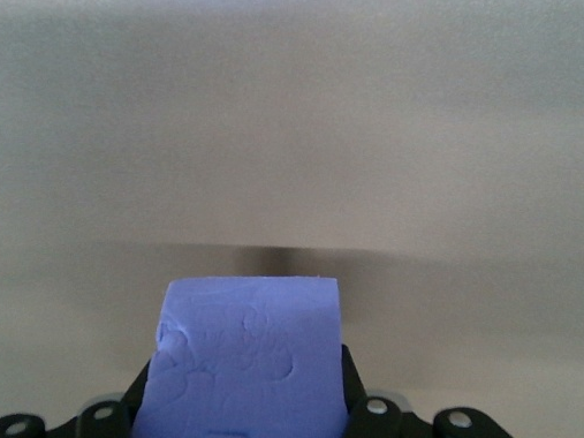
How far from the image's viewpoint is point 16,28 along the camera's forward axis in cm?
15.3

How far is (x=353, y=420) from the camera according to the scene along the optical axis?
109 millimetres

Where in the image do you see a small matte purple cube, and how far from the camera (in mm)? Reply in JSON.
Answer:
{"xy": [240, 365], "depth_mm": 125}

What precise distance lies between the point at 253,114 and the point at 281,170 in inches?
0.93

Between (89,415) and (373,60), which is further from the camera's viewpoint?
(373,60)

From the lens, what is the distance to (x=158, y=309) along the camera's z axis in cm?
20.7

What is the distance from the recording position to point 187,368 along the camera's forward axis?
12.4cm

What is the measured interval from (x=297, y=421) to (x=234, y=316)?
35 mm

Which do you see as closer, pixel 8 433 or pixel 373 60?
pixel 8 433

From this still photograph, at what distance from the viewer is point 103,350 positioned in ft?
0.73

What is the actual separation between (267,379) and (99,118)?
0.11m

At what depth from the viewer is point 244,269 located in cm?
19.2

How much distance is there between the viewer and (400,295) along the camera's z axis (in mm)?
193

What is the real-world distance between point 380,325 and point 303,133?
94mm

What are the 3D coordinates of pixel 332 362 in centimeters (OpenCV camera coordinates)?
(1.1, 4.0, 12.7)

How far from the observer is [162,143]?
16.9 centimetres

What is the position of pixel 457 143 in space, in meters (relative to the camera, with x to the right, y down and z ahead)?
(0.059, -0.027, 0.160)
